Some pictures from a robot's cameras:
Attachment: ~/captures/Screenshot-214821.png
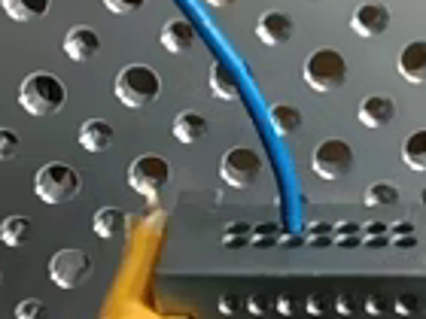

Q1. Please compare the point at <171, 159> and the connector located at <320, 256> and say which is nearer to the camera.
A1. the connector located at <320, 256>

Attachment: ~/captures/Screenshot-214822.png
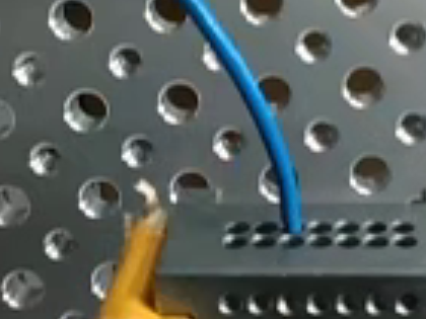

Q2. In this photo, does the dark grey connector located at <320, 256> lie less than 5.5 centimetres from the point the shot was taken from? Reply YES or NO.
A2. NO

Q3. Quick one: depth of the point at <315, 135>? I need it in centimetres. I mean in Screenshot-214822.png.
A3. 20.1 centimetres

